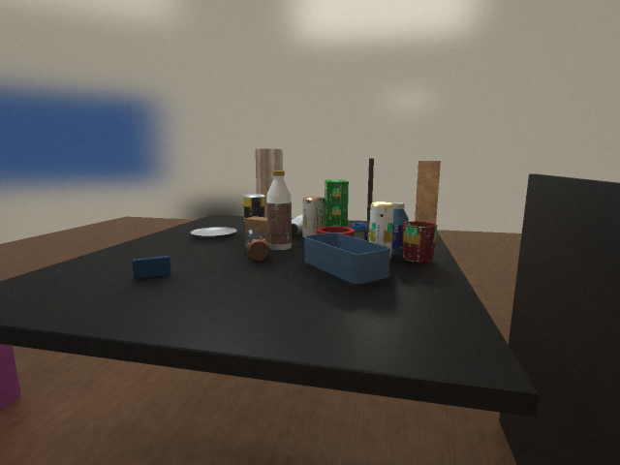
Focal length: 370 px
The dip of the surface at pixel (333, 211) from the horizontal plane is 90 deg.
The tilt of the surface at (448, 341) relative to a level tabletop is 0 deg.
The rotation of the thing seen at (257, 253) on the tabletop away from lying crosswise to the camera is 77 deg.
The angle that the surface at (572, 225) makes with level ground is 90 deg.
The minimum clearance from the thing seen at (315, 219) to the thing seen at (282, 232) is 3.4 inches.
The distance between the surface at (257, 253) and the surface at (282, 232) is 5.1 inches.
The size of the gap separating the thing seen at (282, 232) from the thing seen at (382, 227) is 8.5 inches.
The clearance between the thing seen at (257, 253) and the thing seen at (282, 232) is 0.4 inches.
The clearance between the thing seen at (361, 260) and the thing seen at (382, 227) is 1.7 inches.
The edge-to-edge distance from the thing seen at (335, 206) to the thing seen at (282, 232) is 4.6 inches.
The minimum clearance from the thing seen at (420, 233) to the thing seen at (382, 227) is 1.1 inches.
